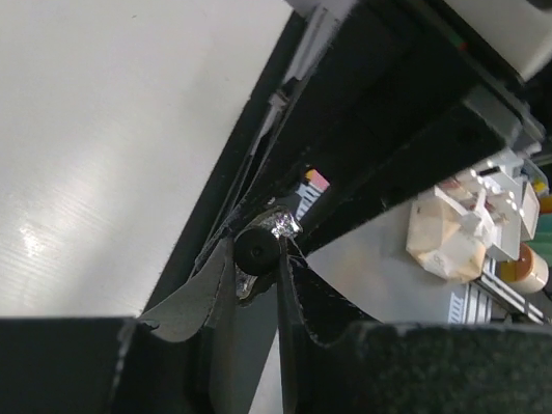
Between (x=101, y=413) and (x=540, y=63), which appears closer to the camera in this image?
(x=101, y=413)

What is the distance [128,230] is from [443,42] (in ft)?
1.280

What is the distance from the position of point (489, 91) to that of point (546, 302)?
10.100ft

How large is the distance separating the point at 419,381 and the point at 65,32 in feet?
1.735

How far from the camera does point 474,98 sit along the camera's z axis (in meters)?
0.130

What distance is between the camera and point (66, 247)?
40.6cm

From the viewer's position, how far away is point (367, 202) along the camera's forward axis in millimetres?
160

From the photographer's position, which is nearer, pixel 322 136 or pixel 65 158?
pixel 322 136

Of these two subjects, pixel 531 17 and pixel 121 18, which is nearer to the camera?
pixel 531 17

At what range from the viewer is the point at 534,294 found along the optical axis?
2578 millimetres

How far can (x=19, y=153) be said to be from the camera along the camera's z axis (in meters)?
0.397

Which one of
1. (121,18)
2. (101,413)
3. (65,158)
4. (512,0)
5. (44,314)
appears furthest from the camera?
(121,18)

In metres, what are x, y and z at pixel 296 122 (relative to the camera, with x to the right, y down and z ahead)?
(0.008, -0.032, 0.157)

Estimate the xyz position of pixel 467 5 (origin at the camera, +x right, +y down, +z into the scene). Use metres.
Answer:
(0.061, -0.064, 0.130)

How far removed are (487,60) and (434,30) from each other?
2.2 cm

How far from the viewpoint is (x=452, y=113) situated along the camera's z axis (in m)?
0.132

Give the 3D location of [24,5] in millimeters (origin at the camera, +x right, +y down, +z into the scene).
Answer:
(-275, -220, 427)

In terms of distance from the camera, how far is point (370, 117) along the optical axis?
165 millimetres

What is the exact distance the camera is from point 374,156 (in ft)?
0.582

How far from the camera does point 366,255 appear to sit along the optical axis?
2.135 ft

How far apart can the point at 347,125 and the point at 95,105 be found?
371mm

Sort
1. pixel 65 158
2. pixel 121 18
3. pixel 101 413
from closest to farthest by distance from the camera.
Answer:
pixel 101 413 → pixel 65 158 → pixel 121 18

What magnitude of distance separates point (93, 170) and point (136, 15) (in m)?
0.216
